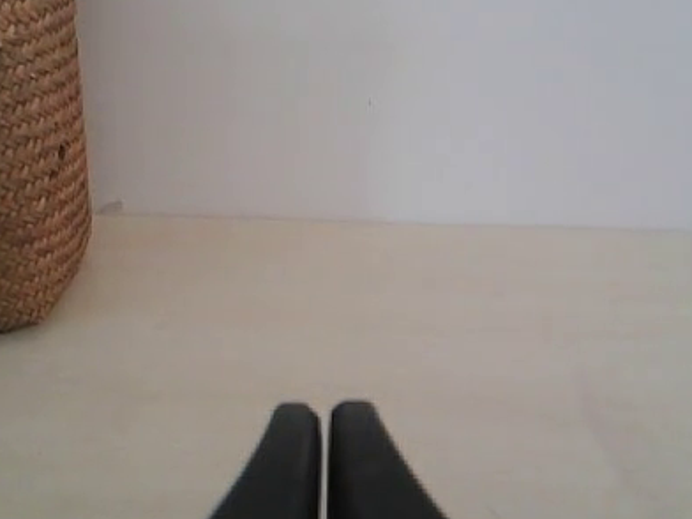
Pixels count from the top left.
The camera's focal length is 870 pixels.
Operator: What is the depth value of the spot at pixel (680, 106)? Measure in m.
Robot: 0.643
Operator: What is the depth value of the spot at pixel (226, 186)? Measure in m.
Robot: 0.697
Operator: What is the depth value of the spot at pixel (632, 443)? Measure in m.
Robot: 0.459
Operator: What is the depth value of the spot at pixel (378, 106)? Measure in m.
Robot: 0.655
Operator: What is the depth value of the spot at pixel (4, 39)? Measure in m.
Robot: 0.477
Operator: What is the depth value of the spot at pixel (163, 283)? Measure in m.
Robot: 0.609
